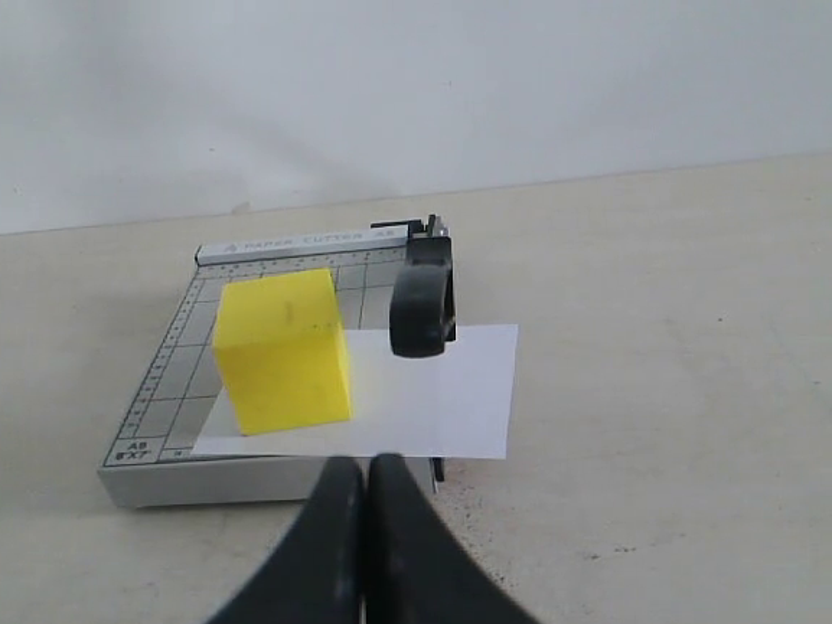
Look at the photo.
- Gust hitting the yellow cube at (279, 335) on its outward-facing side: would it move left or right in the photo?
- right
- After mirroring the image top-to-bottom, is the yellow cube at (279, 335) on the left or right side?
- left
